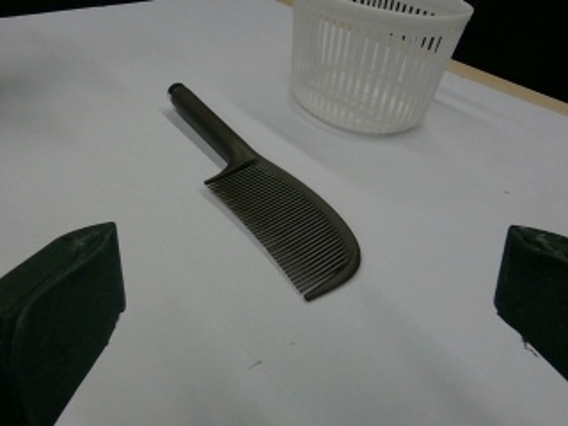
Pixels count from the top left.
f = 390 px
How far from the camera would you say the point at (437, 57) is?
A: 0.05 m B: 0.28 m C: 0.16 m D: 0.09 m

B

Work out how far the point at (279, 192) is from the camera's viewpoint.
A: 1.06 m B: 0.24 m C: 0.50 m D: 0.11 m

B

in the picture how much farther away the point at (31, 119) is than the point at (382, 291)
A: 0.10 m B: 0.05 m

A

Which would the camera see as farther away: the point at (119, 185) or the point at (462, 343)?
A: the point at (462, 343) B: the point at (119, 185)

B

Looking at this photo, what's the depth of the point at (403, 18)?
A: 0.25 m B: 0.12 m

A

